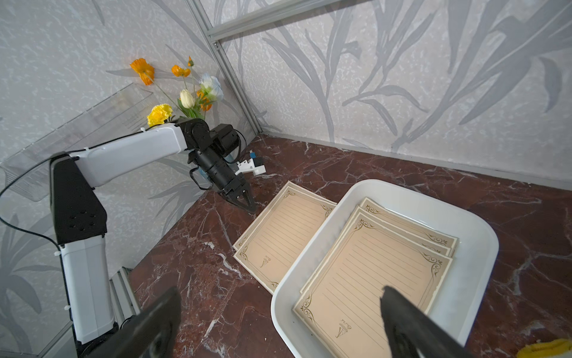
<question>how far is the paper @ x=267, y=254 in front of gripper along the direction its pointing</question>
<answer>32.6 cm</answer>
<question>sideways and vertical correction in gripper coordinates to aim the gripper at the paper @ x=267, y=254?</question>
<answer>3.6 cm to the left, 30.7 cm down</answer>
